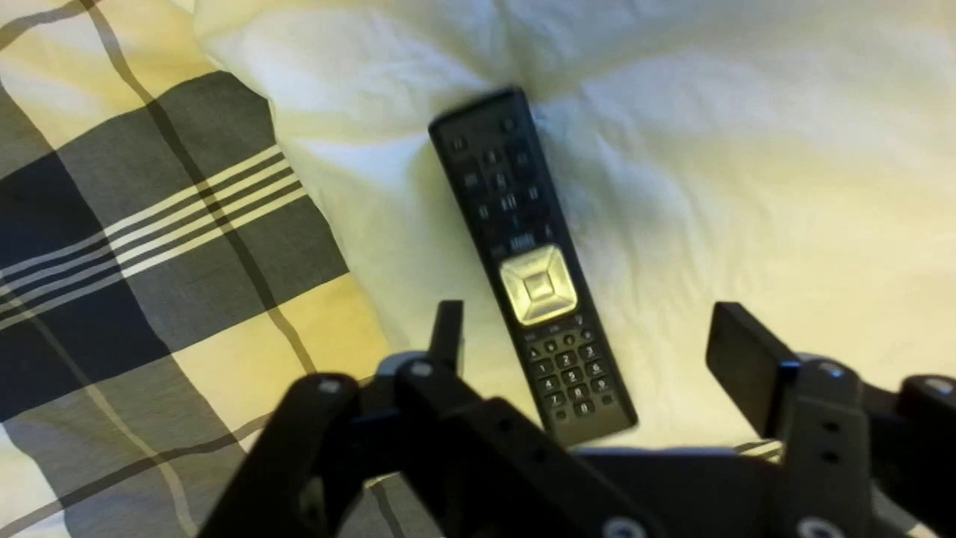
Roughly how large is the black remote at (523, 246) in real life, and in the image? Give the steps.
Actual span ~ 19.5 cm
Edges: (473, 102), (590, 438)
Span in the image = sqrt((590 - 473)**2 + (438 - 102)**2) = 356 px
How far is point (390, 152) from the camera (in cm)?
28.3
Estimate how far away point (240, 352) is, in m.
0.396
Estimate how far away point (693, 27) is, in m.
0.257
